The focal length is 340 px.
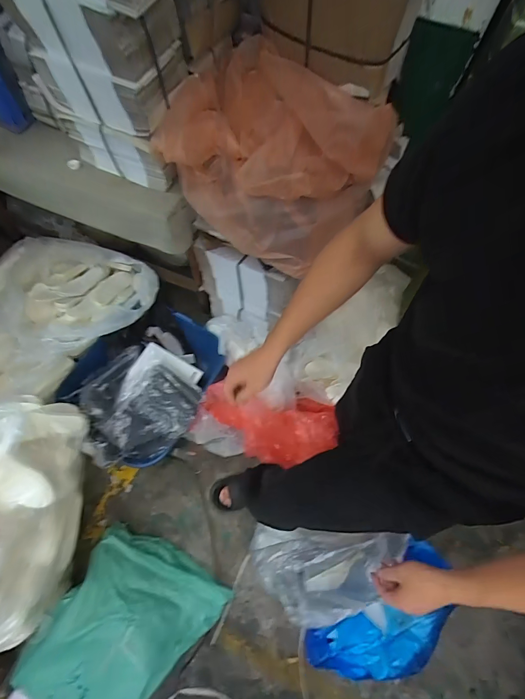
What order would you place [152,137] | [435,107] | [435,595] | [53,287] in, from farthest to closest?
1. [53,287]
2. [435,107]
3. [152,137]
4. [435,595]

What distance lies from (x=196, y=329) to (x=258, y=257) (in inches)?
21.18

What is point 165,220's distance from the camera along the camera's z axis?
1054mm

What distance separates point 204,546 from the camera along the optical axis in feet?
4.132

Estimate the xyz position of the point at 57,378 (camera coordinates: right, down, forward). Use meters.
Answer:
(-0.828, 0.118, 1.350)

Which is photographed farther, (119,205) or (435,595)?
(119,205)

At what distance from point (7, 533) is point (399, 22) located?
61.28 inches

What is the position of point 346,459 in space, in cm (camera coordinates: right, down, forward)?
(15.9, 21.0, 63.6)

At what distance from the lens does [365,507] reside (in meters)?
0.600

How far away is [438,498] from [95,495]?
128.0 cm

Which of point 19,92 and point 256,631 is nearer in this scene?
point 19,92

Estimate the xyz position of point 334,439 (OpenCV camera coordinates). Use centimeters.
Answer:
(27.1, 33.8, 125.9)

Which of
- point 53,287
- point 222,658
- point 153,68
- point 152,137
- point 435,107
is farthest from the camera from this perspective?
point 53,287

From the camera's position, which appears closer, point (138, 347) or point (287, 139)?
point (287, 139)

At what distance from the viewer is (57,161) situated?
1069 millimetres

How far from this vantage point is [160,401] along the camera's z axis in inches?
48.56

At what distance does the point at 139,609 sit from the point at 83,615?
153 millimetres

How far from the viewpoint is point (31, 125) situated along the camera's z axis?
1.061 metres

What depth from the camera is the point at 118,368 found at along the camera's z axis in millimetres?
1352

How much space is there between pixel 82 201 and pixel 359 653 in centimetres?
170.7

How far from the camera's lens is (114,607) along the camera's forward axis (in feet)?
3.303

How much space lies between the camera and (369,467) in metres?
0.592

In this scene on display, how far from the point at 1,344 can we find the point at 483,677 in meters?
2.159
